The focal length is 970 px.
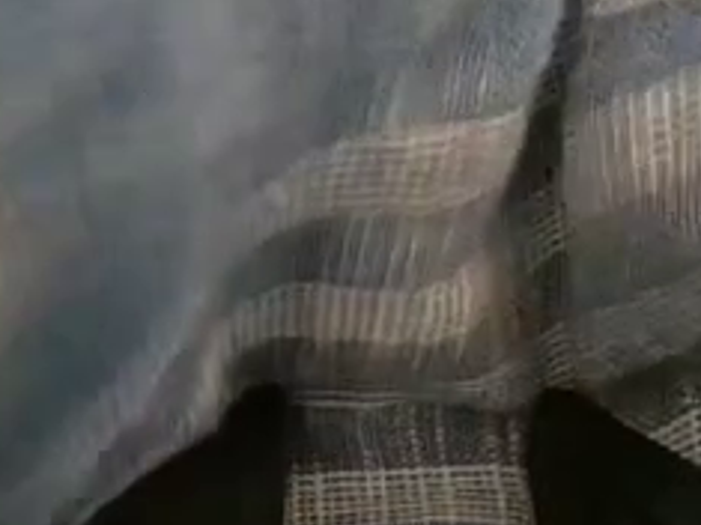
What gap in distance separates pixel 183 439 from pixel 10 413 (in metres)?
0.017

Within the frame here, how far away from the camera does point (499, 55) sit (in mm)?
99

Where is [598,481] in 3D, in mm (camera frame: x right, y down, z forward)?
(22, 20, 89)

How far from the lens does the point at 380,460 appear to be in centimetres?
10.5

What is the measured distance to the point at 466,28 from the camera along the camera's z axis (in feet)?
0.324

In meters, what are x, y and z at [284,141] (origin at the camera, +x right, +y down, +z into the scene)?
(-0.007, -0.012, 0.100)

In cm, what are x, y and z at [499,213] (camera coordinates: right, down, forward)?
(1.6, -0.5, 10.5)

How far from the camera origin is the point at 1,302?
9.3cm

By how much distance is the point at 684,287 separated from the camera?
98mm

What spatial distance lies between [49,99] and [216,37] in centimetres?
1.7

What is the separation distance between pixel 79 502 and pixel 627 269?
6.0 centimetres

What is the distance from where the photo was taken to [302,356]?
10.5 centimetres

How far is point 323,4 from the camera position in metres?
0.097

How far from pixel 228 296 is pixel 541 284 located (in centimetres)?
3.4

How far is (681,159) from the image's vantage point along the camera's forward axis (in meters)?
0.097

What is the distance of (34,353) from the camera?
0.309ft

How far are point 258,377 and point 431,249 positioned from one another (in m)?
0.023
